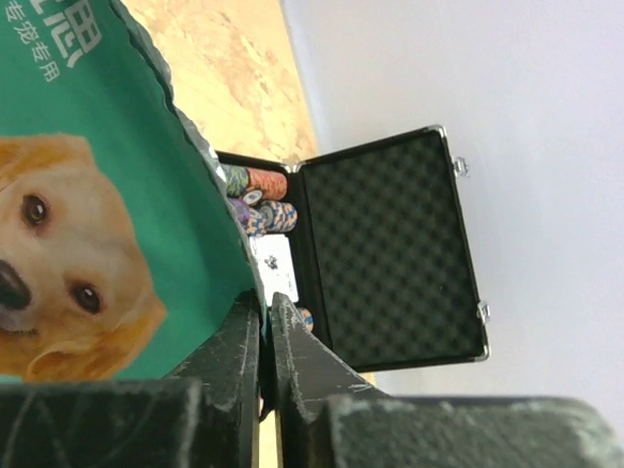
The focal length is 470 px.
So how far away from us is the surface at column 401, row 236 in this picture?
62.4 cm.
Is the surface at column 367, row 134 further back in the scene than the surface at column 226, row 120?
Yes.
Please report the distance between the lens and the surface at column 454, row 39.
68.3 cm.
